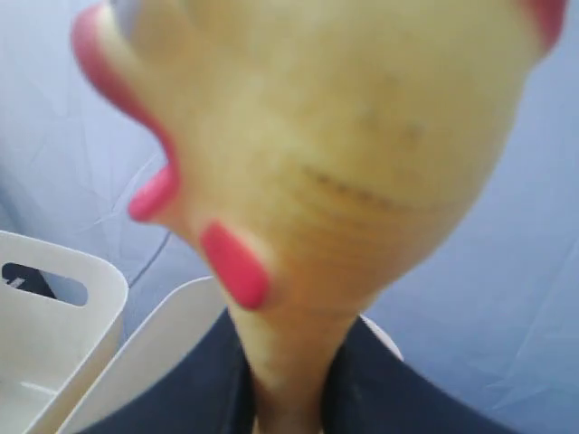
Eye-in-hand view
<question>Estimate the camera's range to point (x=59, y=321). Give it in inches. Digits only.</question>
<answer>14.7</answer>
<question>Need the closer of point (x=365, y=355) and point (x=547, y=93) to the camera.</question>
<answer>point (x=365, y=355)</answer>
<question>For point (x=92, y=334) and point (x=104, y=375), which is farther from the camera?</question>
<answer>point (x=92, y=334)</answer>
<question>Report the depth difference of point (x=496, y=371) with respect to point (x=72, y=269). Give it in inches. Digits only.</question>
<answer>6.3</answer>
<question>I want to know how far point (x=496, y=371) is from point (x=104, y=375). Give it in inches. Digits only.</question>
<answer>17.4</answer>
<question>Determine the distance from point (x=59, y=321) to point (x=72, y=269). Give it in inches. Digits only.</question>
<answer>2.0</answer>
